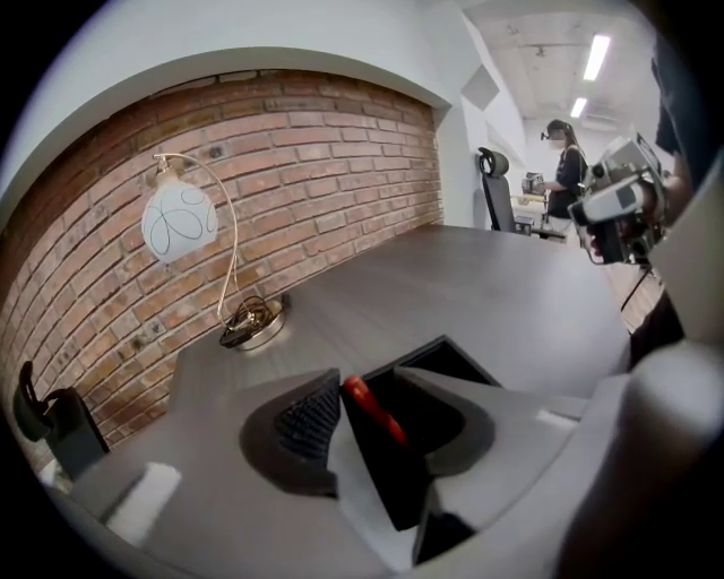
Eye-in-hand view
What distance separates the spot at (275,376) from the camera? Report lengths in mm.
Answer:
~251 mm
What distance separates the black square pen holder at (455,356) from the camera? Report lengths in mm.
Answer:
~109 mm
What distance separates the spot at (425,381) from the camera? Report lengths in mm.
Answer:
~72 mm
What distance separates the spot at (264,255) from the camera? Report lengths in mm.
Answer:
~449 mm
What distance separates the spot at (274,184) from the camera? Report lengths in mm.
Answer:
~405 mm
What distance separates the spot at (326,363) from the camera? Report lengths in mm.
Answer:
~259 mm
